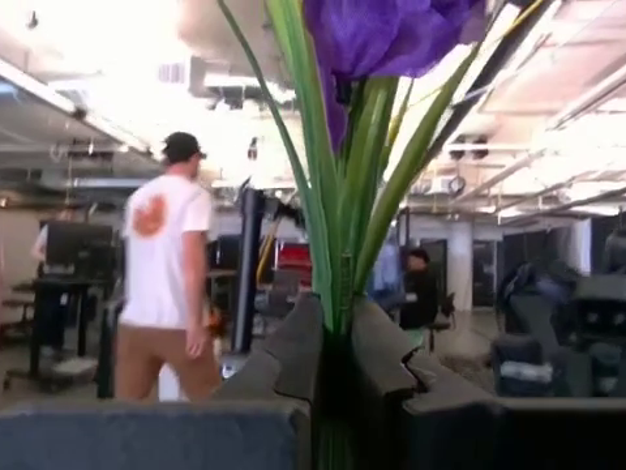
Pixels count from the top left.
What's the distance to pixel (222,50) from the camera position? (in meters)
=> The camera is 3.549 m from pixel (222,50).
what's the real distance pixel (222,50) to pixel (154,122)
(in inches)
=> ~51.7 in
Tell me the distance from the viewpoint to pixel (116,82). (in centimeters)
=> Around 388.9 cm.
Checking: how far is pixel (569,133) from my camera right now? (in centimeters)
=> About 465.1 cm.
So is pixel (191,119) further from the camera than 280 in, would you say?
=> no
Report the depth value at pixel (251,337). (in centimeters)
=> About 99.4 cm from the camera.
